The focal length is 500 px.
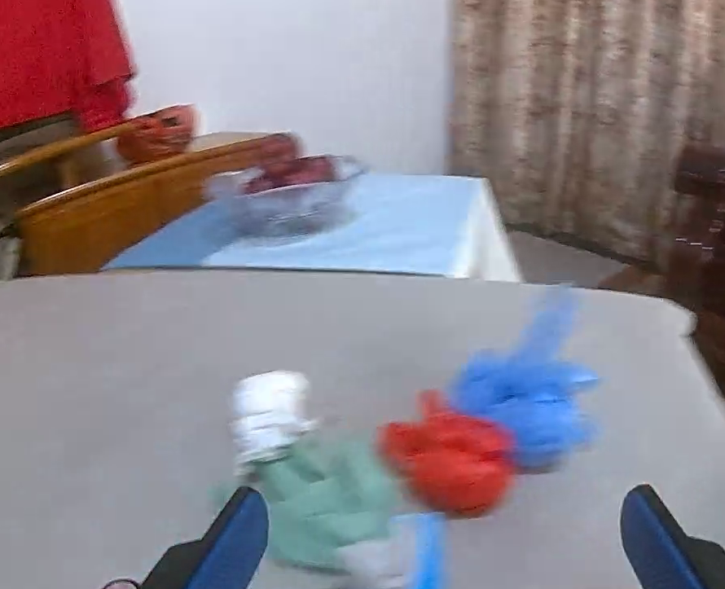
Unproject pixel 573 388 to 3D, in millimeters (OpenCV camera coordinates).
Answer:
(134, 58, 295)

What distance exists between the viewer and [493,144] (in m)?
2.360

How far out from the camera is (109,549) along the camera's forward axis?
0.826ft

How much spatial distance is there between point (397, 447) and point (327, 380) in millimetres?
117

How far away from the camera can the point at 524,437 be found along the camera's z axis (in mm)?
276

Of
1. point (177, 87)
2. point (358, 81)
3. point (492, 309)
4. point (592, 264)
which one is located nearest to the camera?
point (492, 309)

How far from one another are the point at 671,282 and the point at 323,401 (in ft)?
3.645

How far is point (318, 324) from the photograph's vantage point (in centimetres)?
49.1

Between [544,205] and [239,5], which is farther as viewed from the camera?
[544,205]

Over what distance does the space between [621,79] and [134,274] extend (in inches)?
76.20

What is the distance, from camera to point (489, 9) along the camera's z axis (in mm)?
2146

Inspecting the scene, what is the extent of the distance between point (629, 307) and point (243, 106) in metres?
1.684

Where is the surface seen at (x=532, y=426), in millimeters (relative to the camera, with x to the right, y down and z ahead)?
(100, 78, 278)

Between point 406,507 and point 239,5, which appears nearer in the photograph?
point 406,507

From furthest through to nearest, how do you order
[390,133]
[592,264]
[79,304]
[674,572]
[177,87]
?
1. [390,133]
2. [592,264]
3. [177,87]
4. [79,304]
5. [674,572]

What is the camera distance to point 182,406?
1.250 ft

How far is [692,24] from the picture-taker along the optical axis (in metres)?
1.418

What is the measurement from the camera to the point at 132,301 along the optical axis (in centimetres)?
58.9

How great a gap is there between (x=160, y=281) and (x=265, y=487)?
1.435 ft

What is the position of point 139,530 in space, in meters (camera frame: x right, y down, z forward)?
(-0.145, 0.139, 0.266)

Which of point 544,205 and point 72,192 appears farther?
point 544,205

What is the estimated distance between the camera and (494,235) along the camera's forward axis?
106.1 cm

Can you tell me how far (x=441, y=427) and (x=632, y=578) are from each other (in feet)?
0.459
